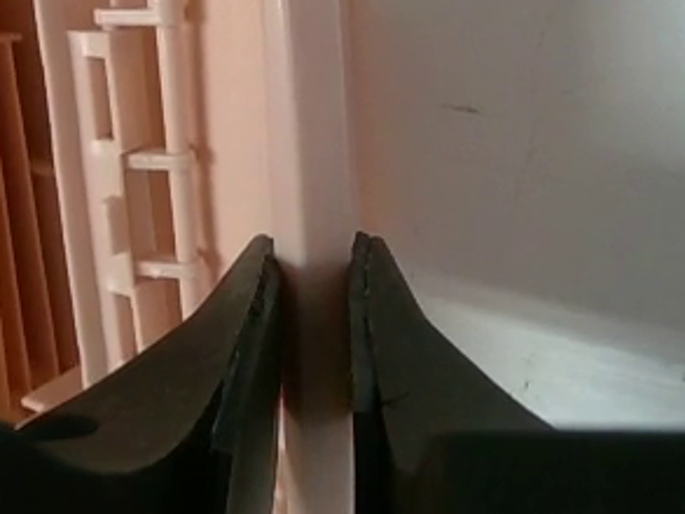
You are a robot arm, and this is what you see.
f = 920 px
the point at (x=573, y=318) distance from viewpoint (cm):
23.6
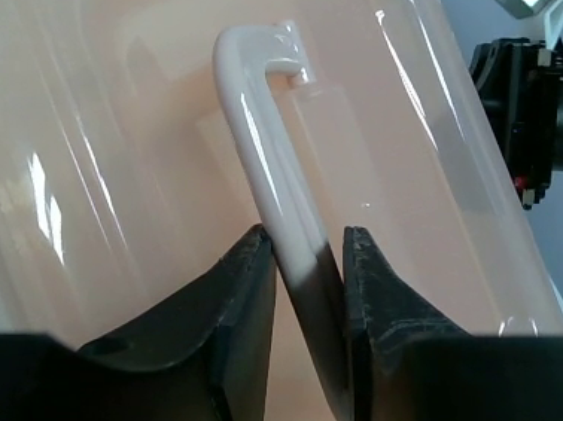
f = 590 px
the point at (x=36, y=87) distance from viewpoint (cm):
18.9
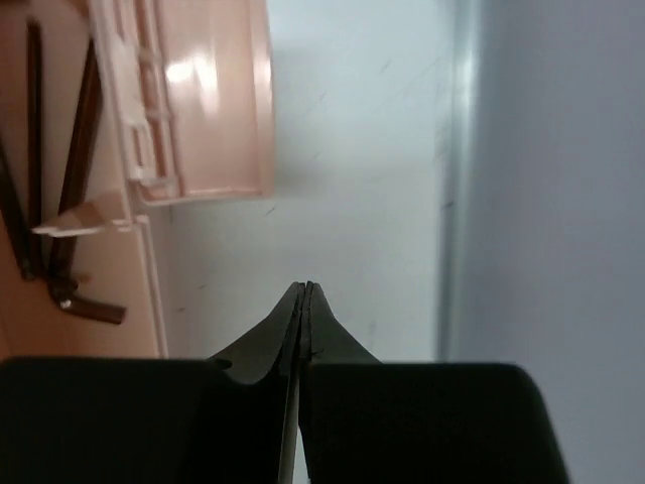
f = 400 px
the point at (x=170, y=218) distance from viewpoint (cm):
25.8
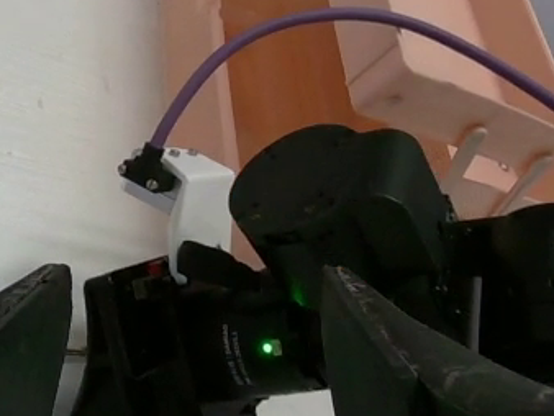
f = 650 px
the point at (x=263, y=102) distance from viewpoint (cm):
62.1
